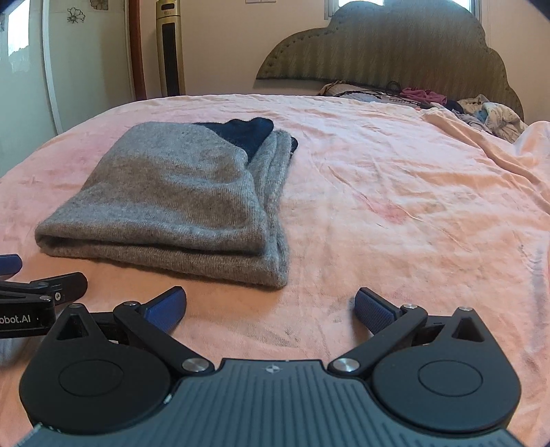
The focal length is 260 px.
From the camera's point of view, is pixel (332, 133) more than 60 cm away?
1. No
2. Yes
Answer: 1. No
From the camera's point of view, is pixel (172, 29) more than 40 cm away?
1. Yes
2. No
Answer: 1. Yes
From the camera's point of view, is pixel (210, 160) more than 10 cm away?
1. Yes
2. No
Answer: 1. Yes
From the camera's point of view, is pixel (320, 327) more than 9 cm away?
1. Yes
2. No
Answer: 1. Yes
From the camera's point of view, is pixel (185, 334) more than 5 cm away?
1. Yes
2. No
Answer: 1. Yes
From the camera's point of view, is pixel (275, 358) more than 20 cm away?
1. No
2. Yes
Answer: 1. No
